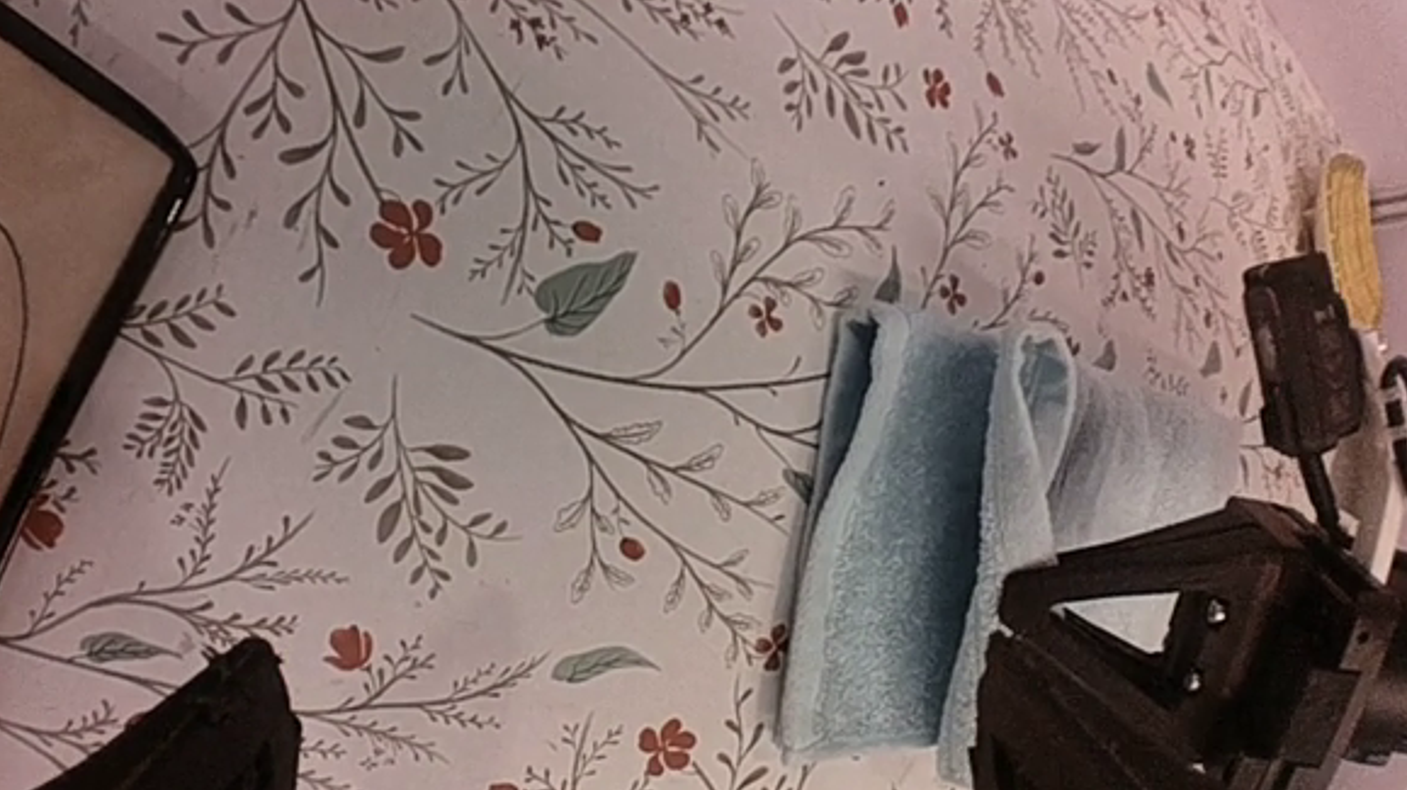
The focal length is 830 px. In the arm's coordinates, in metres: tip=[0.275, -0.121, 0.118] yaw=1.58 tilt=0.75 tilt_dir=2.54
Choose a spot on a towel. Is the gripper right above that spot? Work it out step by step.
Towel: at (1014, 453)
Where the gripper would land: (419, 545)
Offset right in the image ≈ 0.160 m
Offset up in the image ≈ 0.019 m
Image right, in the arm's axes = (cos(yaw), sin(yaw)) = (cos(1.58), sin(1.58)) = (-0.009, 1.000)
Image up, in the arm's axes = (-sin(yaw), cos(yaw)) = (-1.000, -0.009)
Move = offset right × image right + offset up × image up = 0.160 × (-0.009, 1.000) + 0.019 × (-1.000, -0.009) = (-0.020, 0.160) m
Target = tip + move = (0.275, -0.121) + (-0.020, 0.160) = (0.255, 0.039) m
Length of the move = √((-0.020)² + 0.160²) = 0.161 m
Lined up (within 0.02 m)? 0.161 ≥ 0.02, so no
